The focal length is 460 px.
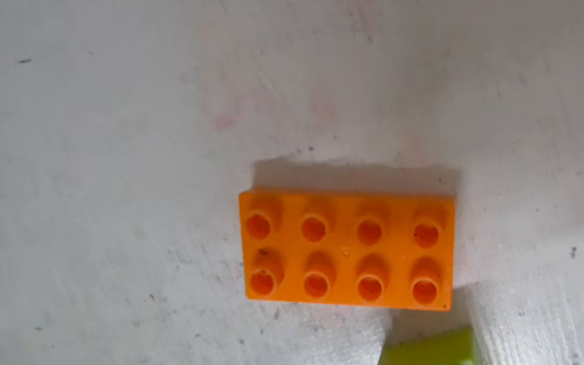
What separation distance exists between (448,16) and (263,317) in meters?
0.109

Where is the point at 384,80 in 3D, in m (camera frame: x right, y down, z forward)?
(0.029, -0.029, 0.140)

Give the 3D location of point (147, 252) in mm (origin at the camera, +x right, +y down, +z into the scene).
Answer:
(-46, 23, 171)

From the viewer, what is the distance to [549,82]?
0.124 meters

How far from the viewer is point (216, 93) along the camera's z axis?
156mm

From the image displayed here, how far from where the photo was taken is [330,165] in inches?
5.85

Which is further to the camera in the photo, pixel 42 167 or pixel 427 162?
pixel 42 167

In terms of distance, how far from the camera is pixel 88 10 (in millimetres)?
164

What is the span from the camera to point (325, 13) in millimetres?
143

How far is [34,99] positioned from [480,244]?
0.148 metres

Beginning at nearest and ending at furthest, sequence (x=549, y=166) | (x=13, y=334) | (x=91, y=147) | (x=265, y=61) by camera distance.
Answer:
1. (x=549, y=166)
2. (x=265, y=61)
3. (x=91, y=147)
4. (x=13, y=334)

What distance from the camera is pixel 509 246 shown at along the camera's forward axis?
13.4cm

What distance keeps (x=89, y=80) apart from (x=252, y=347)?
0.312 feet

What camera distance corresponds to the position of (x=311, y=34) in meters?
0.145

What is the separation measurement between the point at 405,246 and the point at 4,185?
135mm

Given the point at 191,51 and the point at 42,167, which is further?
the point at 42,167

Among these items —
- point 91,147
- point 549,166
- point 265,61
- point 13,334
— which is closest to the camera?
point 549,166

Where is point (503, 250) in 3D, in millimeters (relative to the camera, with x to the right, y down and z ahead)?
(68, 20, 135)

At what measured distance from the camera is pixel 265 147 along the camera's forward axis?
0.505 ft

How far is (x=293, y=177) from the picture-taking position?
6.02 inches

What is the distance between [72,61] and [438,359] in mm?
142

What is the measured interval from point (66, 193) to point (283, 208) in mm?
78
